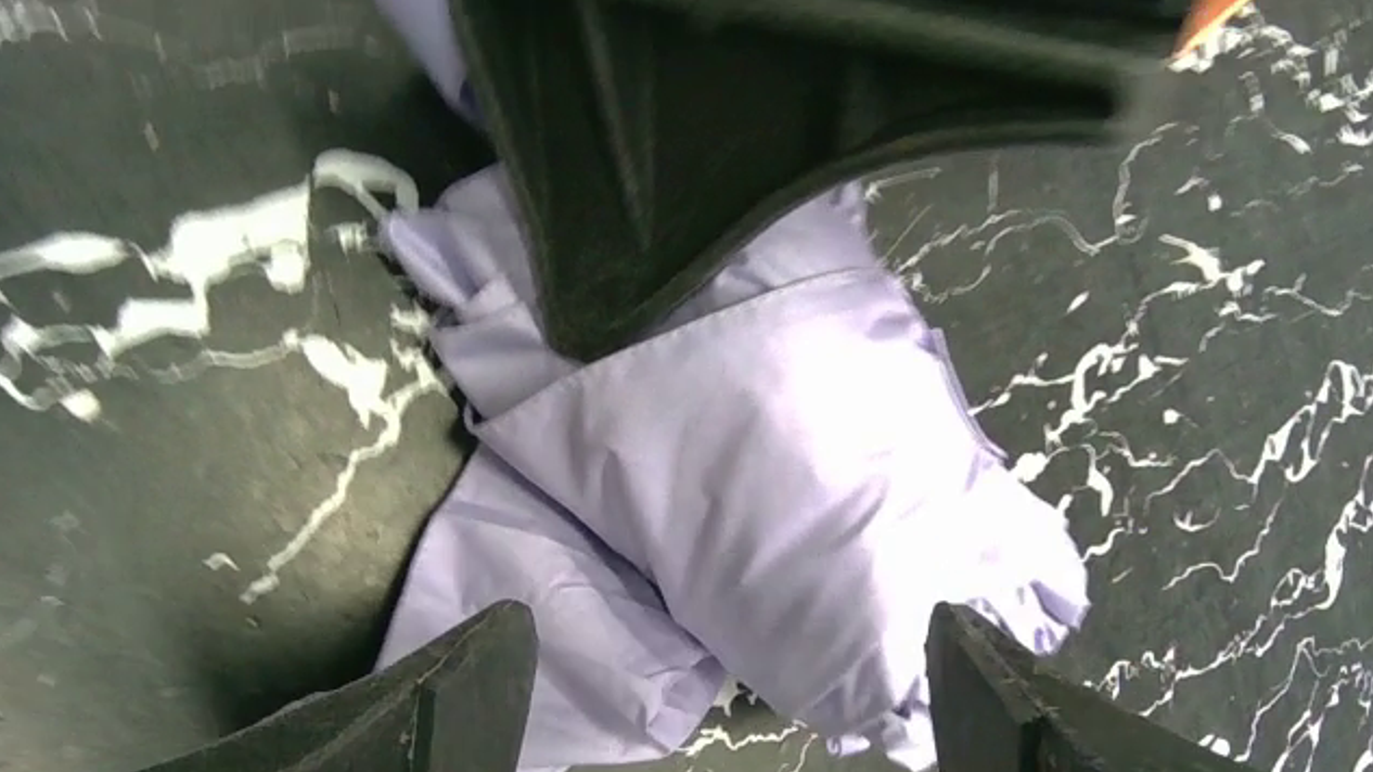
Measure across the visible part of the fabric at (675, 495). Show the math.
Real size ≈ 12.0 cm
Endpoints: (453, 494), (1034, 497)
Size in the image = √((1034 - 453)² + (497 - 494)²) = 581 px
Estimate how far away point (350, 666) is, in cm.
18.5
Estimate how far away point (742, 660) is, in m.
0.186
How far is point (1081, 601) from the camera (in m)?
0.202
